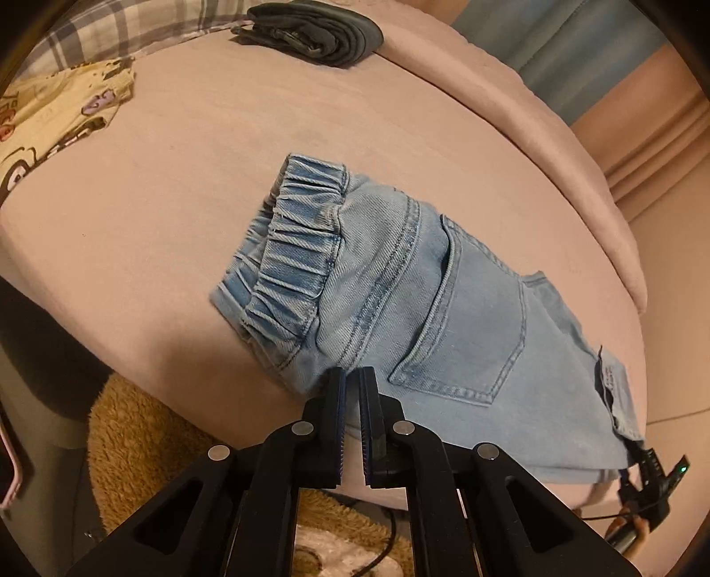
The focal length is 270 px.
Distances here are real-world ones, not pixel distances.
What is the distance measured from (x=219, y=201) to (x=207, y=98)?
0.543 ft

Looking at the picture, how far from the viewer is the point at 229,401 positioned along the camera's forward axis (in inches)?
5.32

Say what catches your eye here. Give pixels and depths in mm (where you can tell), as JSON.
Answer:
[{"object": "yellow printed cloth", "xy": [53, 114]}, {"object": "pants", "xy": [425, 302], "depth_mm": 151}, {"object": "pink cushion", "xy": [186, 186], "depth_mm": 165}]

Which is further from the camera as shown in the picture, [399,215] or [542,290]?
[542,290]

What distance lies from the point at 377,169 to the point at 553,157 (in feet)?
1.84

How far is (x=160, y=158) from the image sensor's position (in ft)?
0.53

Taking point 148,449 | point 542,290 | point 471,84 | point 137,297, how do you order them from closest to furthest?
point 148,449 < point 137,297 < point 542,290 < point 471,84

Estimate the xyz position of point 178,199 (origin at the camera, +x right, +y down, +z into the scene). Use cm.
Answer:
(-12.9, -7.6, 16.0)

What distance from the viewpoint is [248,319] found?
4.94 inches

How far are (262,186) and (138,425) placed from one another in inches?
7.40

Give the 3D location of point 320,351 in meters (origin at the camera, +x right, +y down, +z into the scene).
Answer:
(-0.016, 0.022, 0.122)

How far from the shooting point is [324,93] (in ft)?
0.90

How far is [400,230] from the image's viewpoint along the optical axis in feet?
0.46

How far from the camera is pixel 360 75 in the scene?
0.34 m

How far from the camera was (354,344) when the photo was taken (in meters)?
0.13

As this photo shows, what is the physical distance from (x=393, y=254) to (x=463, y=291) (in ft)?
0.21

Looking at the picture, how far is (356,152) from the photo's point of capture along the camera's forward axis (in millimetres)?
245
